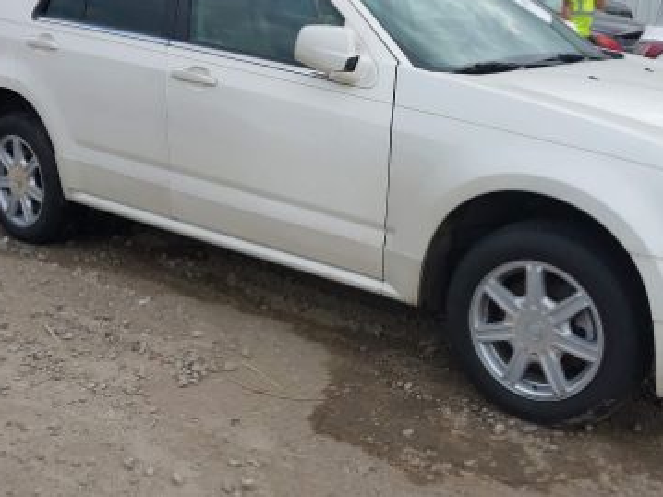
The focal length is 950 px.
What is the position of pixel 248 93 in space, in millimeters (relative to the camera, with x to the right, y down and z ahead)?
(-349, -655, 4019)

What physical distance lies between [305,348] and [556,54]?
1718mm

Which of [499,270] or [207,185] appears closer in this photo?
[499,270]

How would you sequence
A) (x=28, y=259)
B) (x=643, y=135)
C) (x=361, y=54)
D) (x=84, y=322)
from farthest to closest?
(x=28, y=259) > (x=84, y=322) > (x=361, y=54) > (x=643, y=135)

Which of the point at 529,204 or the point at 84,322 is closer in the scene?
the point at 529,204

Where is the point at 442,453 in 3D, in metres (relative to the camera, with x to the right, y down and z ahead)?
(0.39, 0.72, 3.33)

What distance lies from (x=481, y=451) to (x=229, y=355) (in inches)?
49.0

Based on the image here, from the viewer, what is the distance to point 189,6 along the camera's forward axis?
4359 millimetres

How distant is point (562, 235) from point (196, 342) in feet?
5.69

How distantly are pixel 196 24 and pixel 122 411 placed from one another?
178 cm

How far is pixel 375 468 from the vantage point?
3.24 metres

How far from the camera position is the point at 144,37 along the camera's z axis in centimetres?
448

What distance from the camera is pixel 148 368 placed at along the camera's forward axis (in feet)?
12.9

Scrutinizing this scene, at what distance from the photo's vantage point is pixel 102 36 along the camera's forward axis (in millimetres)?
4635

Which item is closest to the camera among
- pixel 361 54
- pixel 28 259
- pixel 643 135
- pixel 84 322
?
pixel 643 135

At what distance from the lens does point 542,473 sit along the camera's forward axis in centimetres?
319

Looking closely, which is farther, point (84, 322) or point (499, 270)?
point (84, 322)

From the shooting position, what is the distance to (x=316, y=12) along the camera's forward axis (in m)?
3.93

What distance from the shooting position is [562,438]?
3394 mm

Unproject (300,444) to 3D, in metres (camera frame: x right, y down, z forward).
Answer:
(-0.11, 0.70, 3.39)

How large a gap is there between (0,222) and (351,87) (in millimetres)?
2684

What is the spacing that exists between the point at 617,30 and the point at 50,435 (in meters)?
9.74

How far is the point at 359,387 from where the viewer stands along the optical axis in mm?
3824
